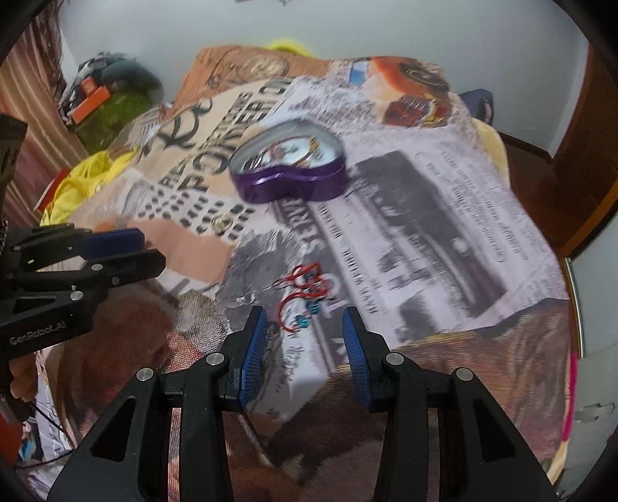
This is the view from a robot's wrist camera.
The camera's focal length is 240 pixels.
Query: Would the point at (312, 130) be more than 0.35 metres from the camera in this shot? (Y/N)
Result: N
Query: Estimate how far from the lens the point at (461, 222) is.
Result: It's roughly 0.158 metres from the lens.
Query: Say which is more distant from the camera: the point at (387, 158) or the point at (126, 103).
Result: The point at (126, 103) sits farther back.
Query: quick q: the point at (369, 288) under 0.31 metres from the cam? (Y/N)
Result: Y
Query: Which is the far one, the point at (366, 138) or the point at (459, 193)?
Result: Farther: the point at (366, 138)
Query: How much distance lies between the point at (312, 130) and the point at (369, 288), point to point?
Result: It's about 0.161 metres.
